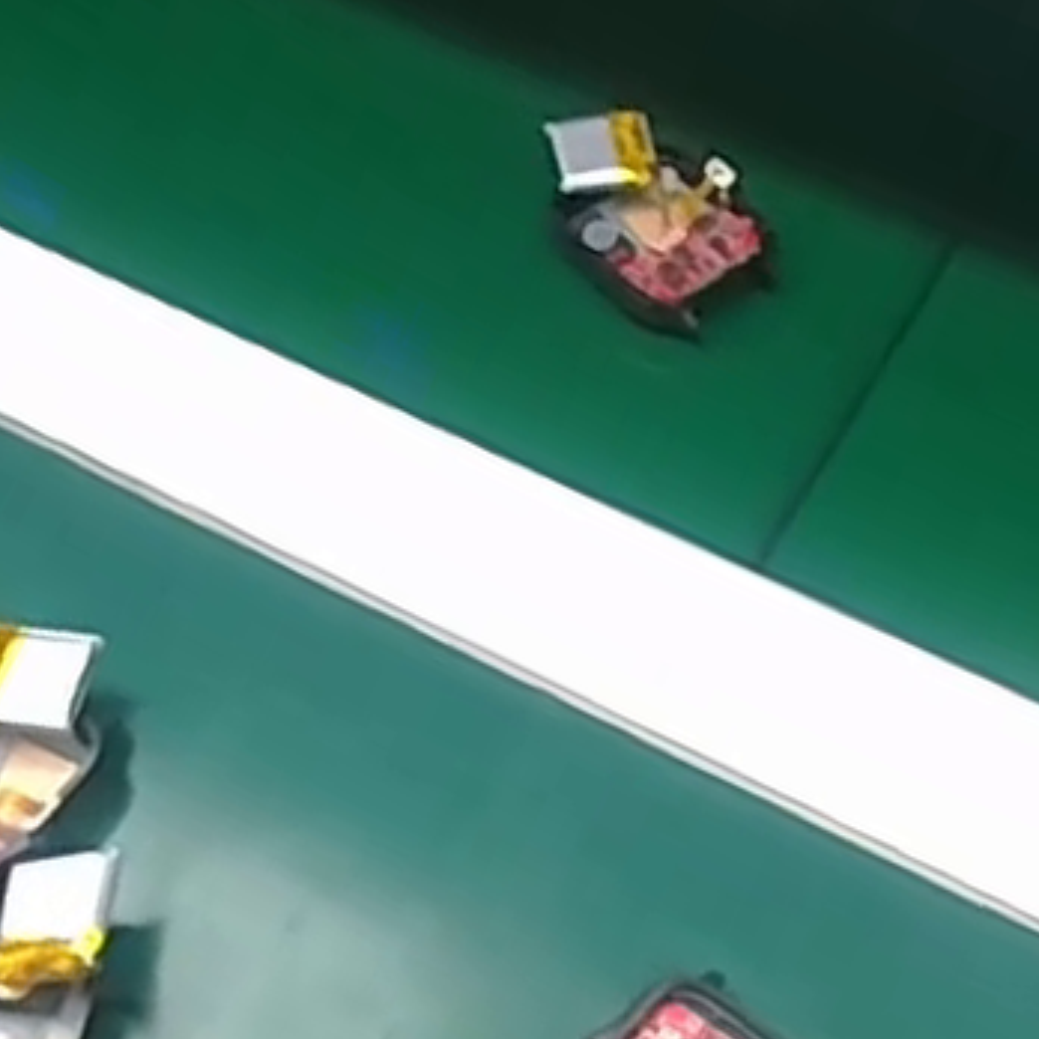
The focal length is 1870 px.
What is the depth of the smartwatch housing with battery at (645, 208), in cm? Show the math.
Endpoints: (559, 229), (769, 229)
Physical span ≈ 4.6 cm
Span in the image = 769 - 559 = 210 px
Distance from the camera = focal length * physical span / span in the image = 1870 * 4.6 / 210 = 41.0 cm
